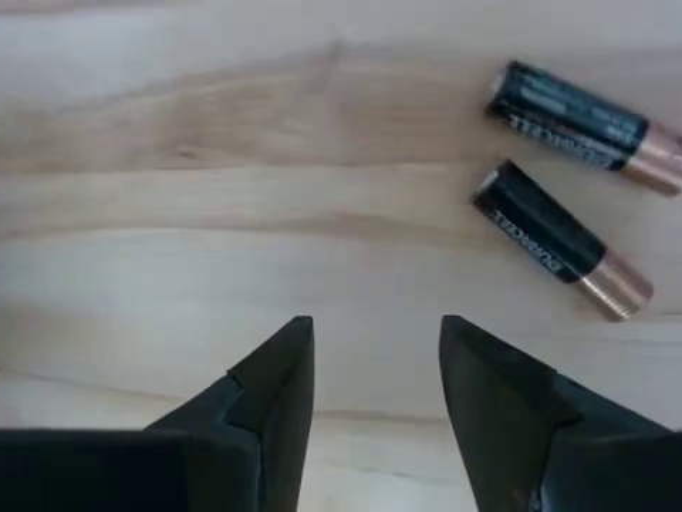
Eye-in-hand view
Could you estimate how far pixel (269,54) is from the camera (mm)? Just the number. 124
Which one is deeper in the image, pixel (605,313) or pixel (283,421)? pixel (605,313)
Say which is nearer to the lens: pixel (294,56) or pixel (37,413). pixel (294,56)
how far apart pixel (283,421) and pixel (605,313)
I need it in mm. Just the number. 96
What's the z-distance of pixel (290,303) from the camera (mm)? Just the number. 143
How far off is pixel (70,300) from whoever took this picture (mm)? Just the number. 158
